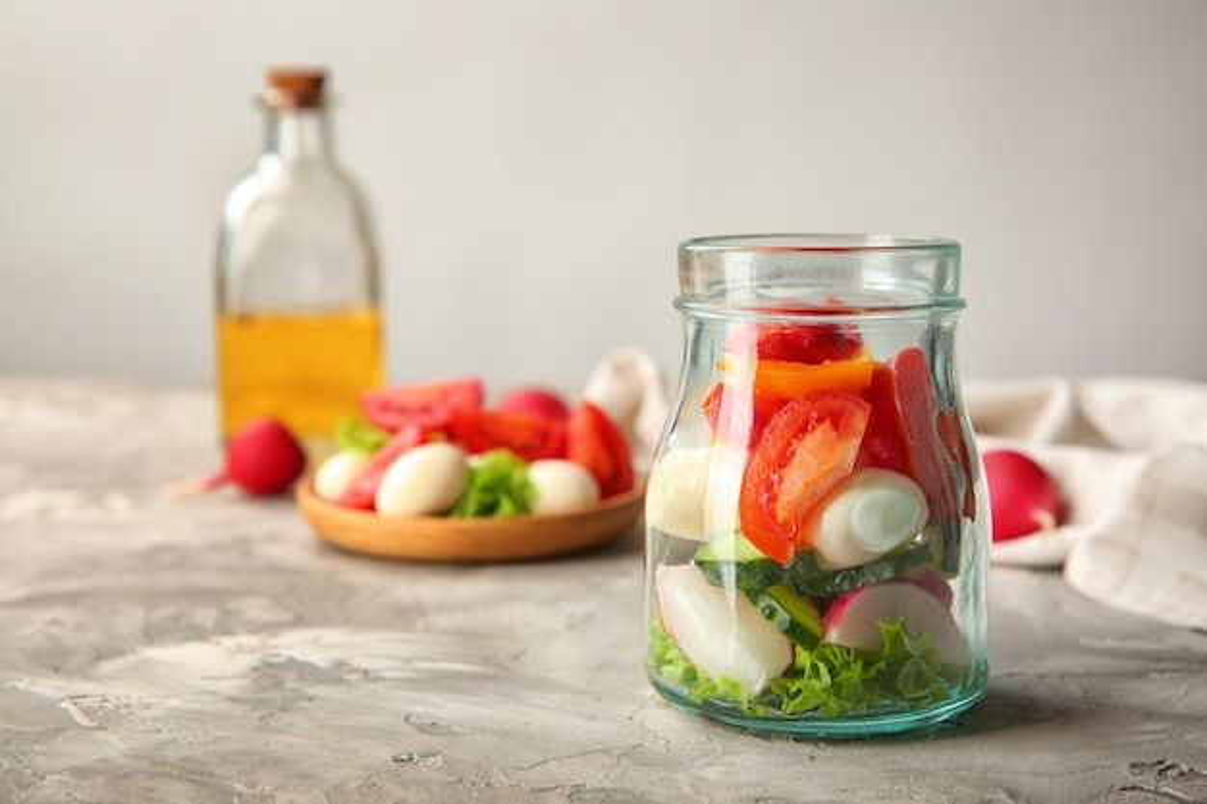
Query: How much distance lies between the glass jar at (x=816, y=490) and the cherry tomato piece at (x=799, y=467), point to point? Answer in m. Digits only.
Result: 0.007
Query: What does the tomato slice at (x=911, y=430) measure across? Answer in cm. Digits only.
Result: 2.0
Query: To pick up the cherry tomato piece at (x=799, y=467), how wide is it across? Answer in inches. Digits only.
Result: 0.9
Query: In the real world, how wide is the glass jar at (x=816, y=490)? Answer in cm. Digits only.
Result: 8.5
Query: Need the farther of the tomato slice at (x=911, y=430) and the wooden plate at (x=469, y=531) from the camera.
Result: wooden plate
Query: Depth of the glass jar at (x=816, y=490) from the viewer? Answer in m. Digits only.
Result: 0.619
